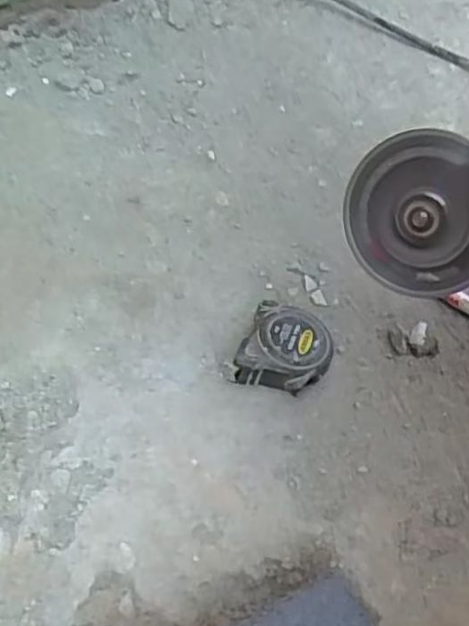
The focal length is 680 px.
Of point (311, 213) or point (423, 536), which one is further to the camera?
point (311, 213)

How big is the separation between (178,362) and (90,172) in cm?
22.6

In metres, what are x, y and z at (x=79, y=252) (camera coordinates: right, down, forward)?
(-0.133, -0.051, 0.606)

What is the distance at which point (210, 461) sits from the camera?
0.512m

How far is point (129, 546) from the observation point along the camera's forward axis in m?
0.468

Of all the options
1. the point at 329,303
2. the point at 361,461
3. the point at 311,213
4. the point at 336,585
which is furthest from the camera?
the point at 311,213

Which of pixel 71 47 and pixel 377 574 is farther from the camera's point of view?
pixel 71 47

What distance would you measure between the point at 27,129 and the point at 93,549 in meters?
0.415

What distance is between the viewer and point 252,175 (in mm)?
698

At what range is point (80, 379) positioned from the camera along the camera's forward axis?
53.9 cm

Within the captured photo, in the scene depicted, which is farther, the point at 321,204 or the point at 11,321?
the point at 321,204

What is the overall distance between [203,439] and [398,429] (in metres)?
0.163

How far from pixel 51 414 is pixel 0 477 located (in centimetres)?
5.8

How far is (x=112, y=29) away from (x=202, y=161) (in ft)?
0.708

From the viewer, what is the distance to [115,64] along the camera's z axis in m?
0.771

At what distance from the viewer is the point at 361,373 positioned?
58.5 cm

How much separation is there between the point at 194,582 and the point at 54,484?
0.120 metres

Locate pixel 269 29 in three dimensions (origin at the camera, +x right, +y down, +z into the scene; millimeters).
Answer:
(41, -323, 801)

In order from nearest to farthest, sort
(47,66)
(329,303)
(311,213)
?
1. (329,303)
2. (311,213)
3. (47,66)

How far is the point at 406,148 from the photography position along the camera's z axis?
0.382m

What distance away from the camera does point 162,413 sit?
527mm

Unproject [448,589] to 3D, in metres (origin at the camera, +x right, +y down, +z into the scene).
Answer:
(0.158, 0.205, 0.487)

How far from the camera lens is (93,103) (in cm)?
72.9
